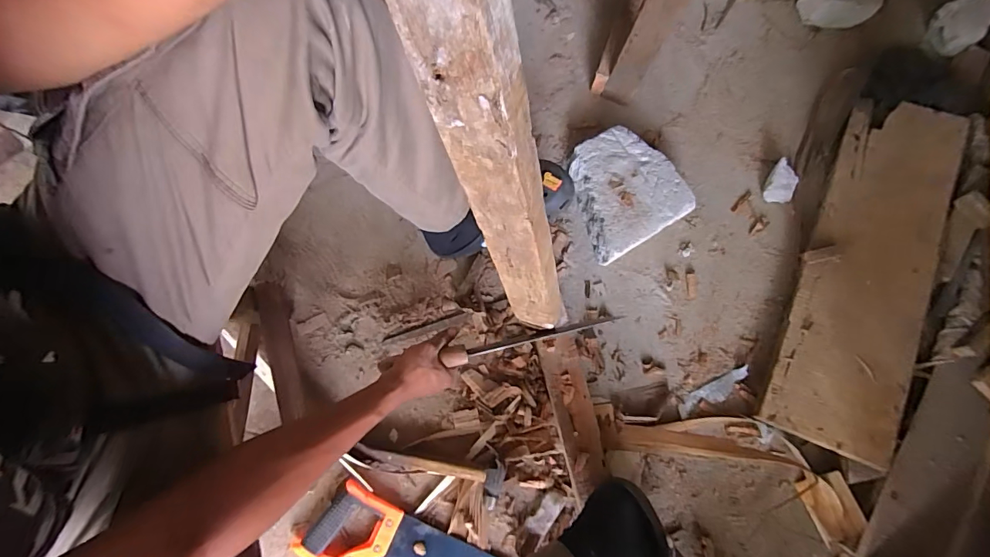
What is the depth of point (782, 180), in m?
0.785
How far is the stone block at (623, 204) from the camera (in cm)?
77.3
